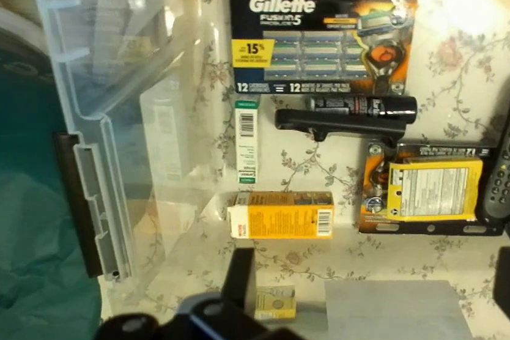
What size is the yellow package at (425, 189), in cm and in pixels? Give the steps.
Actual size ≈ 11.6 cm
Endpoints: (388, 190), (477, 188)
Size in the image = sqrt((477 - 388)^2 + (190 - 188)^2) = 89 px
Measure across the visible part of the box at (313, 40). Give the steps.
Actual size ≈ 20.3 cm
Endpoints: (232, 40), (411, 40)
Size in the image = 411 - 232 = 179 px
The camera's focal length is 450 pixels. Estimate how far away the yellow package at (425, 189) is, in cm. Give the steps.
Distance = focal length * actual size / size in the image = 450 * 11.6 / 89 = 58.7 cm
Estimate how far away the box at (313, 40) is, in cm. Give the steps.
Distance = focal length * actual size / size in the image = 450 * 20.3 / 179 = 51.0 cm
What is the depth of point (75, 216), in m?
0.34
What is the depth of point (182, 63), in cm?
48.3
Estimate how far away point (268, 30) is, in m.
0.50
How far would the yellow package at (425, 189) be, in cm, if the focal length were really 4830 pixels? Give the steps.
Distance = focal length * actual size / size in the image = 4830 * 11.6 / 89 = 629.5 cm
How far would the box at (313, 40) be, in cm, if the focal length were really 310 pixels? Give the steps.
Distance = focal length * actual size / size in the image = 310 * 20.3 / 179 = 35.2 cm
